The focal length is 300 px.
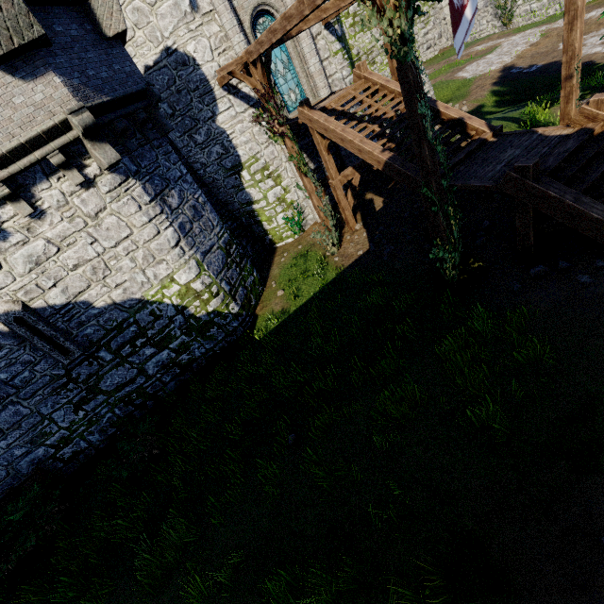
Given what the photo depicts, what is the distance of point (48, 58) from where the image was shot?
23.3 ft

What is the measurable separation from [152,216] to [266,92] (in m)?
5.67

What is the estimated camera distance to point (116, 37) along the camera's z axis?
8820 millimetres

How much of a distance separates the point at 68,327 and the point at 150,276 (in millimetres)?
2849

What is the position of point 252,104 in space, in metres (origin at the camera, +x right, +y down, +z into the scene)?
(-2.21, -8.82, 13.47)

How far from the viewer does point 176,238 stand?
33.4 feet

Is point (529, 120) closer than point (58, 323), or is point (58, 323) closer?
point (58, 323)

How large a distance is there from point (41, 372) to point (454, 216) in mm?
12982

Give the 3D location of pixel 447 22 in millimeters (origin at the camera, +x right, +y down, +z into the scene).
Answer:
(14205, -27261, 29422)

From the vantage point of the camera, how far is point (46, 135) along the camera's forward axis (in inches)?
291

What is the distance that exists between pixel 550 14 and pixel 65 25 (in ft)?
112

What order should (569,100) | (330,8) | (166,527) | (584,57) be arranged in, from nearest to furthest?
(166,527) → (569,100) → (330,8) → (584,57)

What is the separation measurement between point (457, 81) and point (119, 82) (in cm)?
2254

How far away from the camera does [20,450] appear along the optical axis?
9.95m

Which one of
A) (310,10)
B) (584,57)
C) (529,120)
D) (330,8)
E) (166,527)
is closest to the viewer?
(310,10)

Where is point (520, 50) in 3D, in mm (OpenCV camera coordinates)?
(14729, -16956, 20359)

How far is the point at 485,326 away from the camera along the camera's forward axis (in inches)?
271

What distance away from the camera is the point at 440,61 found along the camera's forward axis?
26703 mm

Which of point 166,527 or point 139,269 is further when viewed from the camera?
point 139,269

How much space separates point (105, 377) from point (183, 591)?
7059 mm

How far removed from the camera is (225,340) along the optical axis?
40.2ft

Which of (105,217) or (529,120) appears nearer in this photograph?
(105,217)

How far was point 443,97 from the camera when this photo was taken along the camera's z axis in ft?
68.8
